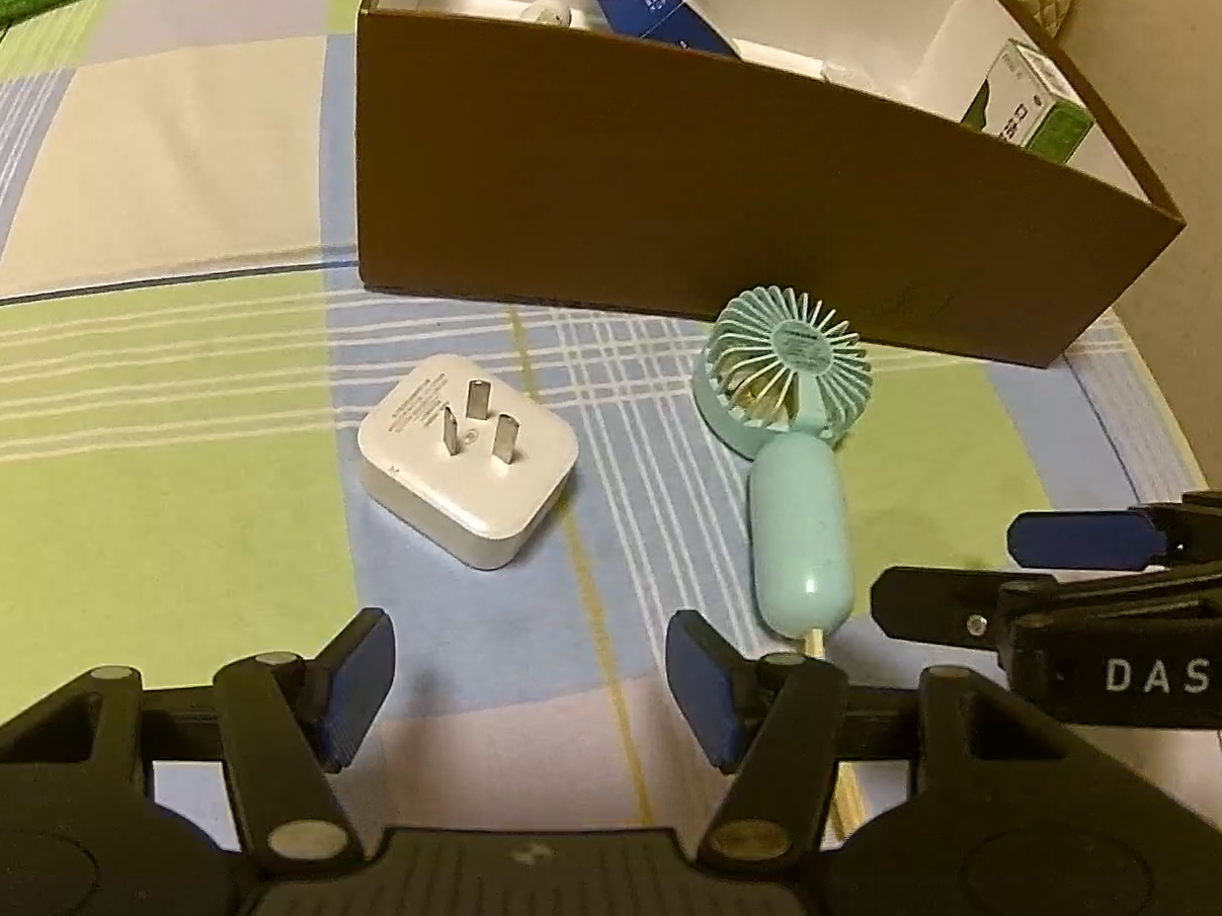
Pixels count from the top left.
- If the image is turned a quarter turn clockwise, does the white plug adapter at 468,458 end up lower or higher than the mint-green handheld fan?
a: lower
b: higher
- b
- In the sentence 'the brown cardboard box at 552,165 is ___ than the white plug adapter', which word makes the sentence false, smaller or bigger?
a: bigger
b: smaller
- b
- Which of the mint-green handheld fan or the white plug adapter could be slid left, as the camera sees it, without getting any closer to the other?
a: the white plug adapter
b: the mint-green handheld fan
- a
